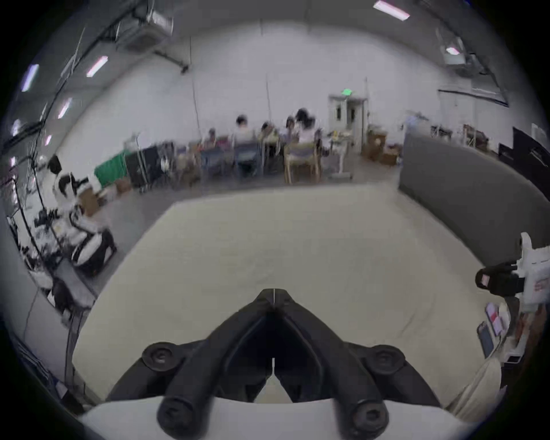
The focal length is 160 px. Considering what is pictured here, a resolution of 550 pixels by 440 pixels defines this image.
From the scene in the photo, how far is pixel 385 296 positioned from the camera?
0.422m

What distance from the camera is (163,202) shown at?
9.295 ft

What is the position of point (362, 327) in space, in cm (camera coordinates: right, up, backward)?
(24.9, -30.4, -35.6)

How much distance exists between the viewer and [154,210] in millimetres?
2563

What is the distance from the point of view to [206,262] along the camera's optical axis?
0.644m

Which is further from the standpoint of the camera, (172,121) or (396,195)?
(172,121)

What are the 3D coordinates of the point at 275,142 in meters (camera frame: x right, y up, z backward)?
(0.011, 1.573, -3.044)

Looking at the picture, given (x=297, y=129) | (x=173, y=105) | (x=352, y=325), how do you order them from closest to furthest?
(x=352, y=325), (x=297, y=129), (x=173, y=105)

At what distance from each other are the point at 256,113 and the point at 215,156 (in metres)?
2.694

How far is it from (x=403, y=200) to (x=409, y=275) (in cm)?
78.9

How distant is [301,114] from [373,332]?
9.941ft

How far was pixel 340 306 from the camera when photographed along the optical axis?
0.430 meters

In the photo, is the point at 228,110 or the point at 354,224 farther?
the point at 228,110

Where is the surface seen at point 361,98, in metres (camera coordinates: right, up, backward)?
(3.061, 4.337, -4.151)

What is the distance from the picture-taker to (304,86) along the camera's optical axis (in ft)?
13.127

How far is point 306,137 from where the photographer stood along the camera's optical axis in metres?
2.556

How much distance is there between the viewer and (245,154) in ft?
8.858

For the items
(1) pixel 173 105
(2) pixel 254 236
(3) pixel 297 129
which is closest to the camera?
(2) pixel 254 236

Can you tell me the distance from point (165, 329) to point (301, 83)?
6.073 m

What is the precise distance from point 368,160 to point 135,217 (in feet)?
22.125

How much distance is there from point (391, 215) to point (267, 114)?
5.091 m

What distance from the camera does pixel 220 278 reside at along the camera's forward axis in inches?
22.20

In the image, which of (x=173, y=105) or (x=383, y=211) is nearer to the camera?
(x=383, y=211)
